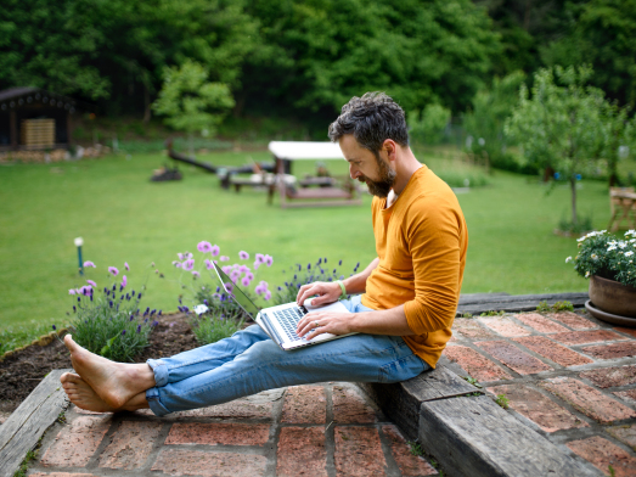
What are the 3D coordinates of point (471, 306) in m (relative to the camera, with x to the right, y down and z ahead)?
(1.10, 0.49, 3.54)

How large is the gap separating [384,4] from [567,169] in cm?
2500

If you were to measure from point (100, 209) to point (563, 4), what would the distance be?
3319 cm

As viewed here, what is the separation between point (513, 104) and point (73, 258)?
62.6 feet

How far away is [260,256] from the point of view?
12.5 feet

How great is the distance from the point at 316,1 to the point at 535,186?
65.4 feet

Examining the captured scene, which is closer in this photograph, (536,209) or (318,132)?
(536,209)

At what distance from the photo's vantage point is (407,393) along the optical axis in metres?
2.12

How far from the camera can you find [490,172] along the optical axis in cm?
2084

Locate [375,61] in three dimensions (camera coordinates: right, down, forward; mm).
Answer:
(3400, -10579, 29245)

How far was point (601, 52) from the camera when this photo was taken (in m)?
25.7

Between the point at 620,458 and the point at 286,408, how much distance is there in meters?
1.39

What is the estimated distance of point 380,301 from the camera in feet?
7.61

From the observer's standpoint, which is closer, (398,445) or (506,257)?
(398,445)

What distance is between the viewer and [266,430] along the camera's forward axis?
2215 mm

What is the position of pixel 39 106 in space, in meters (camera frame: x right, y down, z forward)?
(-11.23, -5.32, 19.26)

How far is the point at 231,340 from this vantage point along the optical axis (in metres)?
2.38

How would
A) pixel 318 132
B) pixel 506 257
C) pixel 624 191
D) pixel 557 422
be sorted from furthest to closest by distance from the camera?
pixel 318 132 > pixel 624 191 > pixel 506 257 > pixel 557 422

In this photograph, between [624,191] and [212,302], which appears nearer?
[212,302]

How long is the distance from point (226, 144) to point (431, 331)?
2568 cm

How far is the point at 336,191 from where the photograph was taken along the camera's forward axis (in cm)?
1437

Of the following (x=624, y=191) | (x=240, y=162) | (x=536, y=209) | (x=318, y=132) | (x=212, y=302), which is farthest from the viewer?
(x=318, y=132)

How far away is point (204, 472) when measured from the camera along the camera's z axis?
190 centimetres
